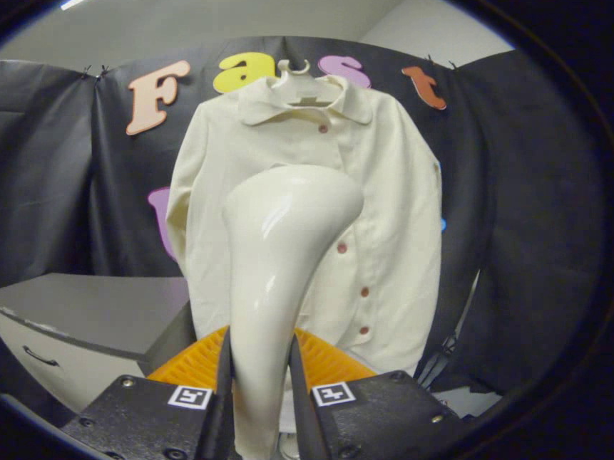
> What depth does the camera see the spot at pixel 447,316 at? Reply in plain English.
From where the picture was taken, the spot at pixel 447,316 is about 28.0 inches away.
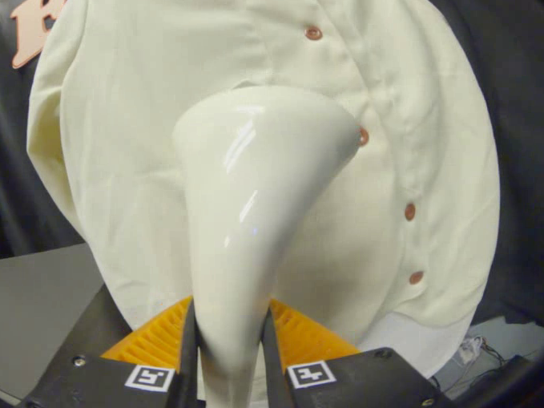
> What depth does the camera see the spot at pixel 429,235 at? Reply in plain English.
From where the picture was taken, the spot at pixel 429,235 is about 8.5 inches away.
